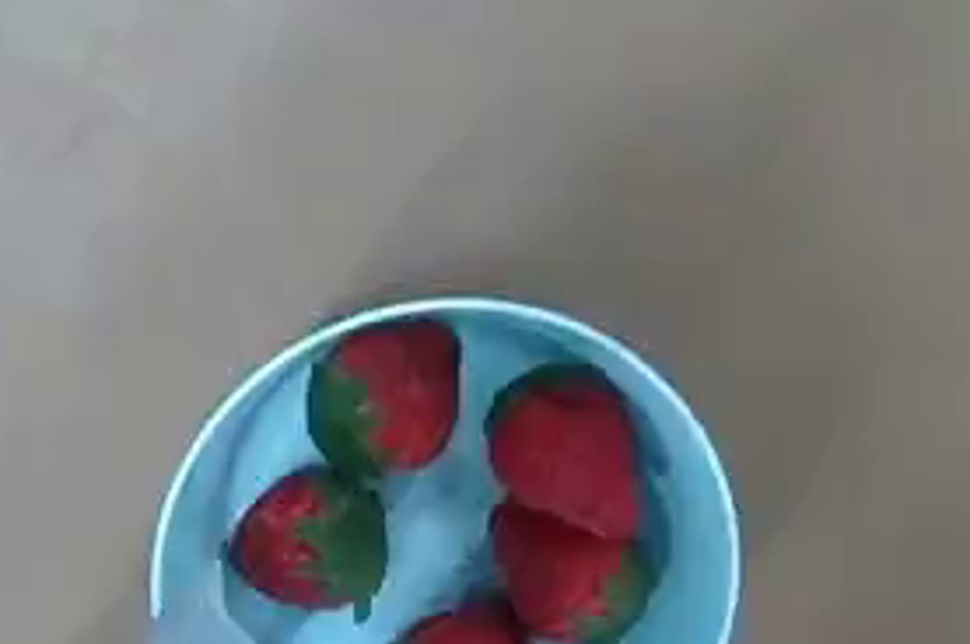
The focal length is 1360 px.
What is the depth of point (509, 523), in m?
0.297
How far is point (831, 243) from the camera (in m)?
0.316
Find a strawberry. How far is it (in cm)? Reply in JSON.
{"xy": [386, 383], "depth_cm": 28.0}
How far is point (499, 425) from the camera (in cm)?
29.3
